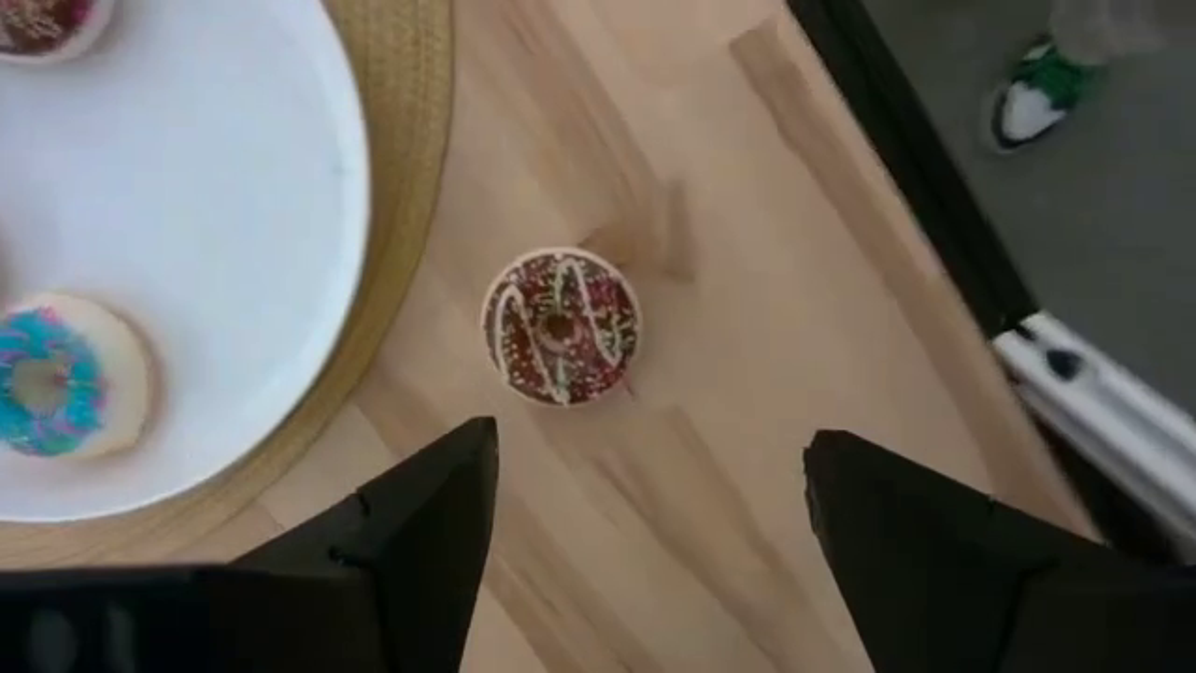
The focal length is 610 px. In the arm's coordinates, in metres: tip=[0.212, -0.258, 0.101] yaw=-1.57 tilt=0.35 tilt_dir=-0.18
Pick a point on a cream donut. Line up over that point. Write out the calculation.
Cream donut: at (77, 376)
Going straight down, the gripper lands at: (617, 399)
Offset right in the picture ≈ -0.156 m
Offset up in the picture ≈ 0.010 m
Picture right, in the arm's axes = (cos(yaw), sin(yaw)) = (cos(-1.57), sin(-1.57)) = (0.001, -1.000)
Picture up, in the arm's axes = (-sin(yaw), cos(yaw)) = (1.000, 0.001)
Move = offset right · picture right + offset up · picture up = -0.156 · (0.001, -1.000) + 0.010 · (1.000, 0.001) = (0.010, 0.156) m
New position = tip + move = (0.212, -0.258) + (0.010, 0.156) = (0.222, -0.102) m
Length of the move = √(0.010² + 0.156²) = 0.156 m
Lined up before the move (within 0.02 m)? 0.156 ≥ 0.02, so no
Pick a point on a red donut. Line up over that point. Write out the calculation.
Red donut: at (563, 307)
Going straight down, the gripper lands at: (617, 399)
Offset right in the picture ≈ -0.018 m
Offset up in the picture ≈ 0.029 m
Picture right, in the arm's axes = (cos(yaw), sin(yaw)) = (cos(-1.57), sin(-1.57)) = (0.001, -1.000)
Picture up, in the arm's axes = (-sin(yaw), cos(yaw)) = (1.000, 0.001)
Move = offset right · picture right + offset up · picture up = -0.018 · (0.001, -1.000) + 0.029 · (1.000, 0.001) = (0.029, 0.018) m
New position = tip + move = (0.212, -0.258) + (0.029, 0.018) = (0.241, -0.240) m
Length of the move = √(0.029² + 0.018²) = 0.034 m
Lined up before the move (within 0.02 m)? 0.034 ≥ 0.02, so no
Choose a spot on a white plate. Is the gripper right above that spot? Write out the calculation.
White plate: at (184, 171)
Going straight down, the gripper lands at: (617, 399)
Offset right in the picture ≈ -0.127 m
Offset up in the picture ≈ 0.069 m
Picture right, in the arm's axes = (cos(yaw), sin(yaw)) = (cos(-1.57), sin(-1.57)) = (0.001, -1.000)
Picture up, in the arm's axes = (-sin(yaw), cos(yaw)) = (1.000, 0.001)
Move = offset right · picture right + offset up · picture up = -0.127 · (0.001, -1.000) + 0.069 · (1.000, 0.001) = (0.069, 0.127) m
New position = tip + move = (0.212, -0.258) + (0.069, 0.127) = (0.281, -0.131) m
Length of the move = √(0.069² + 0.127²) = 0.145 m
Lined up (within 0.02 m)? 0.145 ≥ 0.02, so no
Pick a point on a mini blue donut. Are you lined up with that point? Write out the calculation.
Mini blue donut: at (43, 432)
Going straight down, the gripper lands at: (617, 399)
Offset right in the picture ≈ -0.167 m
Offset up in the picture ≈ -0.006 m
Picture right, in the arm's axes = (cos(yaw), sin(yaw)) = (cos(-1.57), sin(-1.57)) = (0.001, -1.000)
Picture up, in the arm's axes = (-sin(yaw), cos(yaw)) = (1.000, 0.001)
Move = offset right · picture right + offset up · picture up = -0.167 · (0.001, -1.000) + (-0.006) · (1.000, 0.001) = (-0.006, 0.167) m
New position = tip + move = (0.212, -0.258) + (-0.006, 0.167) = (0.206, -0.091) m
Length of the move = √((-0.006)² + 0.167²) = 0.167 m
Lined up (within 0.02 m)? 0.167 ≥ 0.02, so no
